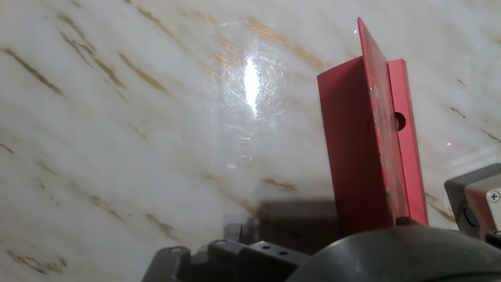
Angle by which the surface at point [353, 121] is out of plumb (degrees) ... 24
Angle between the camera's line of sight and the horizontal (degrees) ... 89
